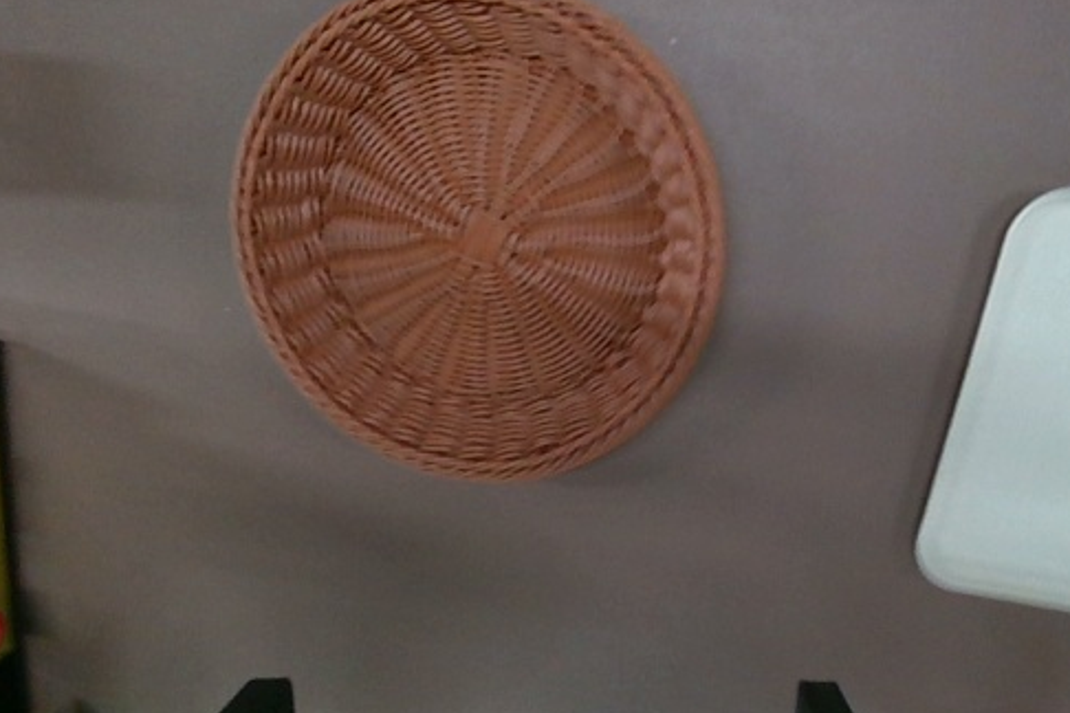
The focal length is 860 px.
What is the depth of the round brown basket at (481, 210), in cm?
51.1
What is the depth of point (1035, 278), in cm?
52.0
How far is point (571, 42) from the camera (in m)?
0.472
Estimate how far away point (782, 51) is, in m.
0.499
